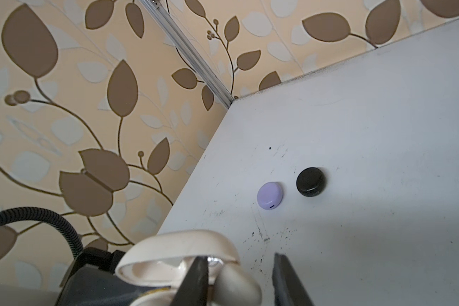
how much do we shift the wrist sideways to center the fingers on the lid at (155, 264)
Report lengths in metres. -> 0.035 metres left
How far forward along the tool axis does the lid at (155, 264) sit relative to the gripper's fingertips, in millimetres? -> 6 millimetres
